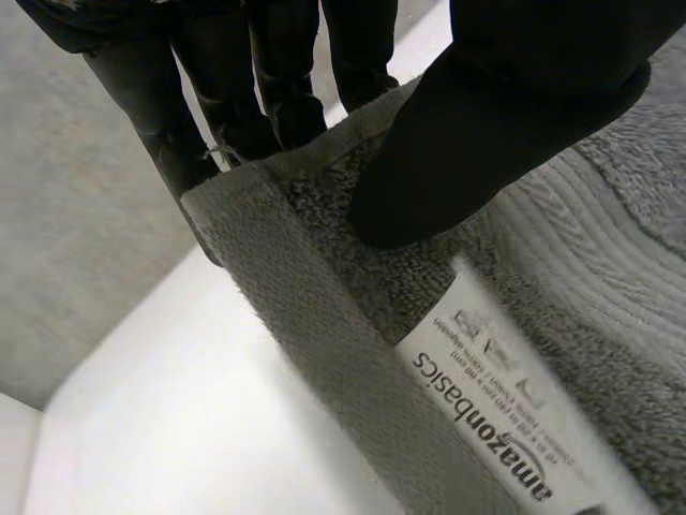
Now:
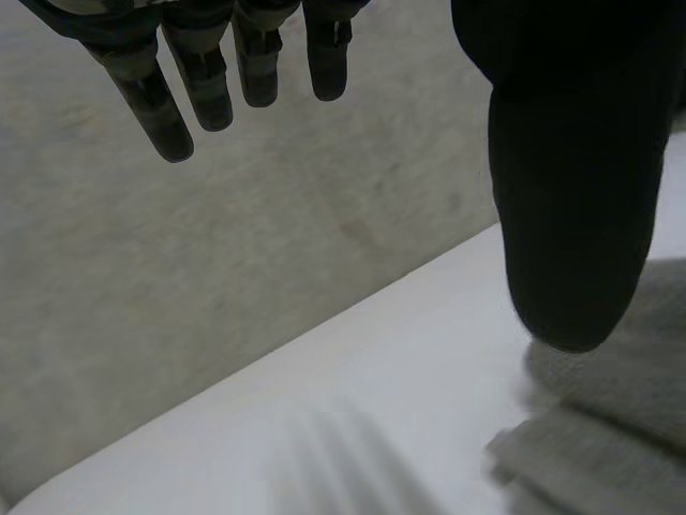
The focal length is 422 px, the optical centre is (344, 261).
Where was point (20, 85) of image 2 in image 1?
out of view
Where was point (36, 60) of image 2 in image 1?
out of view
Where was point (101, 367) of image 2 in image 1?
[76, 250]
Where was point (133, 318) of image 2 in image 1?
[90, 188]
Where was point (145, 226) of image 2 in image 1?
[59, 74]
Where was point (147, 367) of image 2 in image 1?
[126, 238]
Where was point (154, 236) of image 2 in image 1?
[76, 85]
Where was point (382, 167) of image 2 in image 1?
out of view
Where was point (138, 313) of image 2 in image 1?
[94, 182]
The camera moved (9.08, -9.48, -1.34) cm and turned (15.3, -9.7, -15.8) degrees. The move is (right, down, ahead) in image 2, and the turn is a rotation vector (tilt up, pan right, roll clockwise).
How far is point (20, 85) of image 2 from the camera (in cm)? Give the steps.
In image 1: out of view, so can't triangulate
Depth: about 52.3 cm
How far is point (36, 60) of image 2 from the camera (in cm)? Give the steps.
In image 1: out of view, so can't triangulate
Depth: about 52.5 cm
